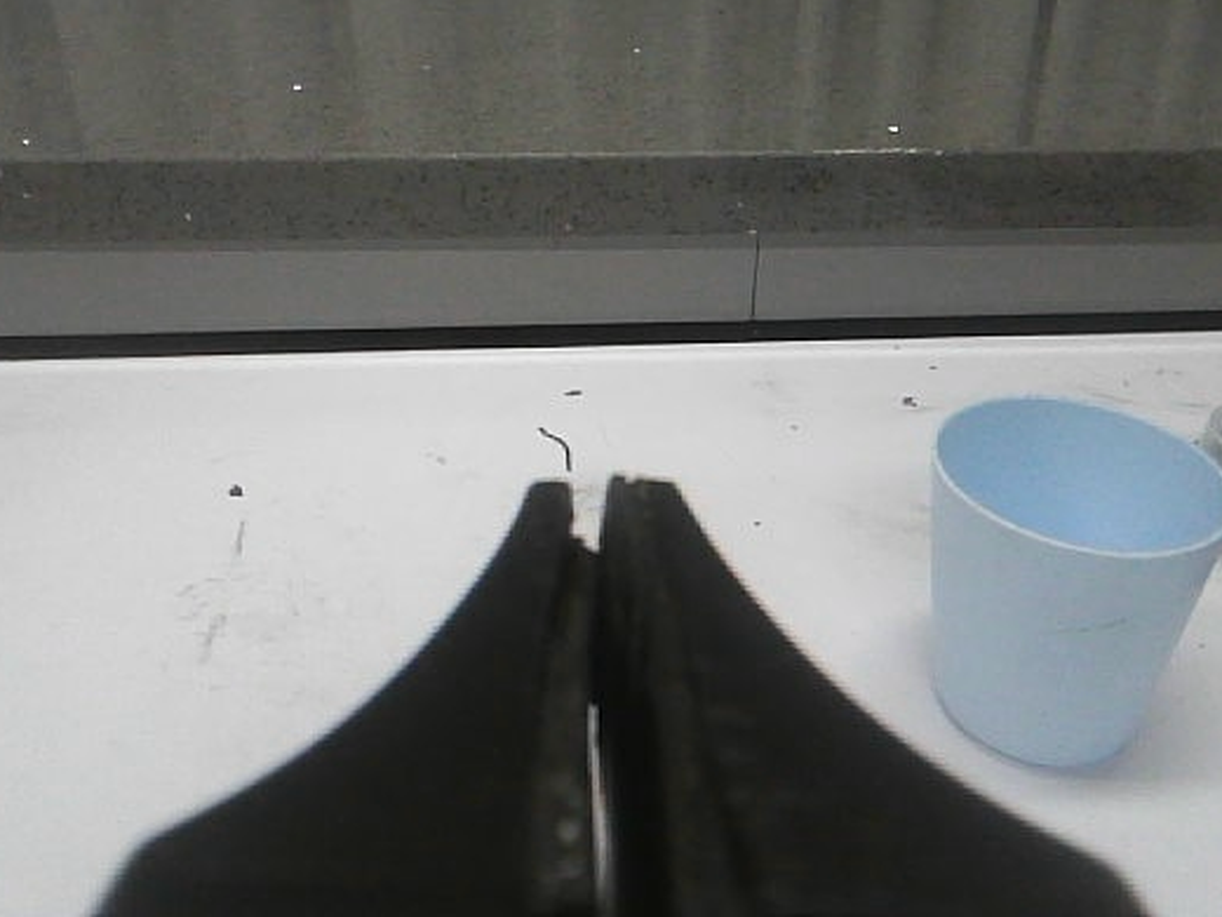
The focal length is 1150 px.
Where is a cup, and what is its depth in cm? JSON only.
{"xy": [1077, 577], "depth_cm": 28.3}
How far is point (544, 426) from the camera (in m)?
0.486
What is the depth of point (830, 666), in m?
0.361
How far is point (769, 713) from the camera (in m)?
0.076
